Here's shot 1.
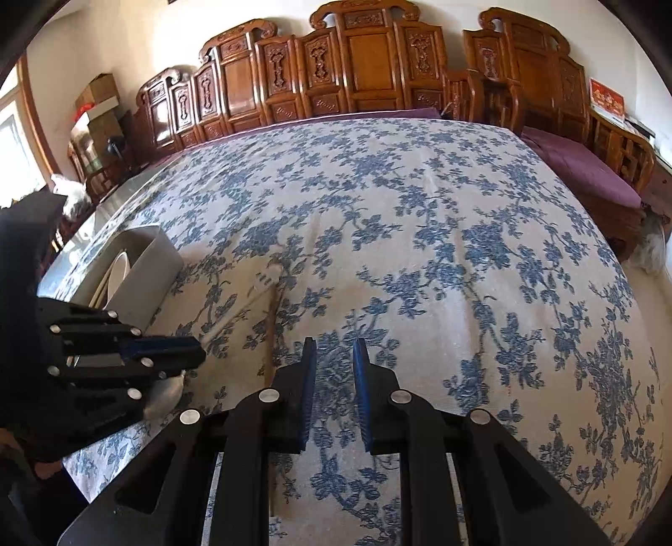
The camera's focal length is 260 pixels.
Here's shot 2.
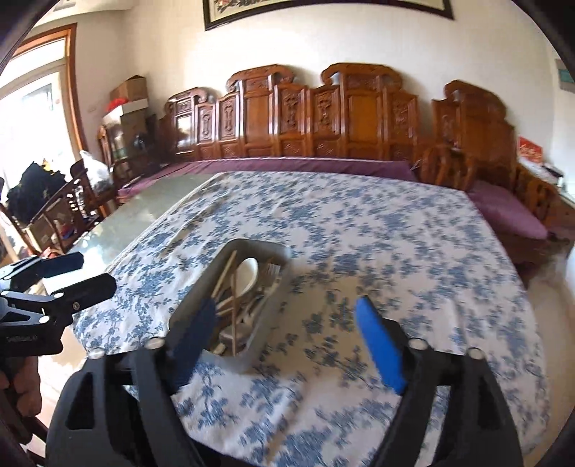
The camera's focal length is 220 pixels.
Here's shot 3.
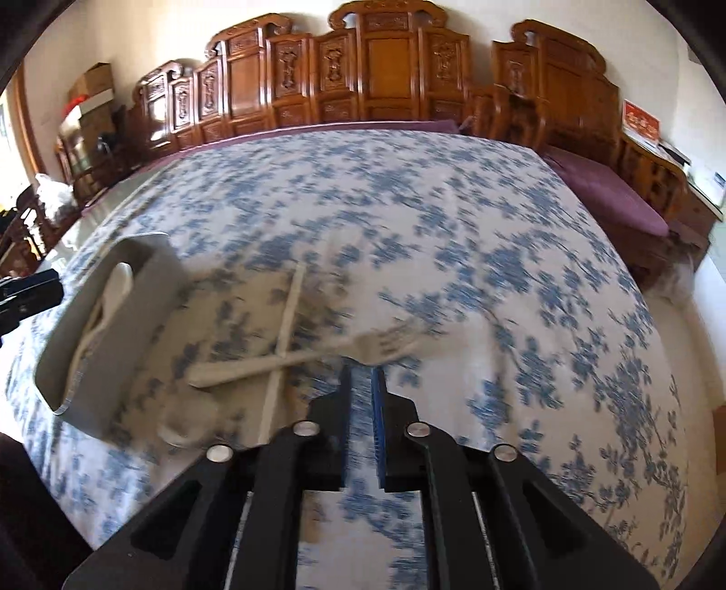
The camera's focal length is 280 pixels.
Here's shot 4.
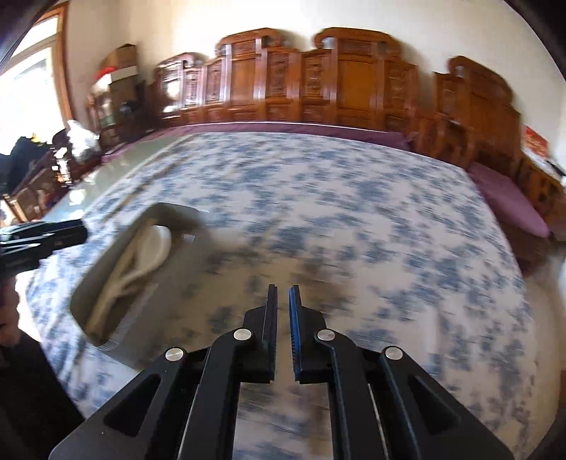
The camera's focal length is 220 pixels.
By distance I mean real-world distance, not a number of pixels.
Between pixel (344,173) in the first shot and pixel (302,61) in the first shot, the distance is 43.7 inches.
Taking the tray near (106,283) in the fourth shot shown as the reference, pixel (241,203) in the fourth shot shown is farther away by 5.7 inches.
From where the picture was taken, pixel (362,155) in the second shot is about 49.0 inches away.
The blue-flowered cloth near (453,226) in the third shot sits 11.1 inches from the camera.
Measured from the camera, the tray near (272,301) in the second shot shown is 11.4 inches away.
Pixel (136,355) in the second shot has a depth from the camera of 2.6 inches.
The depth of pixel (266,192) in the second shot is 26.6 inches.
